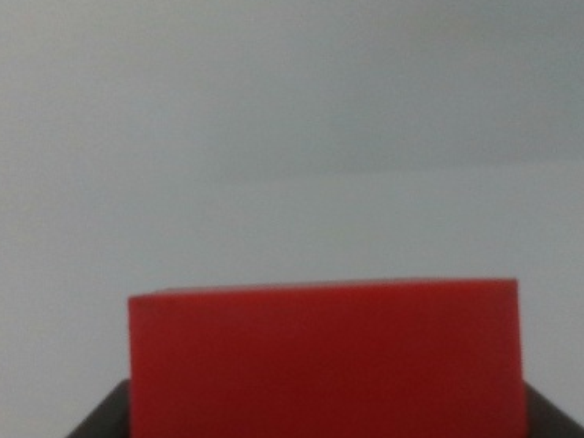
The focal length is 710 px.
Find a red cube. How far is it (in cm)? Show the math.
Pixel: (328, 407)
Opposite edges: (132, 409), (522, 404)
Span in the image = √((522 - 132)² + (409 - 404)²) = 390 px
Actual span ≈ 5.4 cm
Depth = focal length · actual span / span in the image = 710 · 5.4 / 390 = 9.8 cm
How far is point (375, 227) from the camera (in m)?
0.246
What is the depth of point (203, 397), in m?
0.097
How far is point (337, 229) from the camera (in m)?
0.243
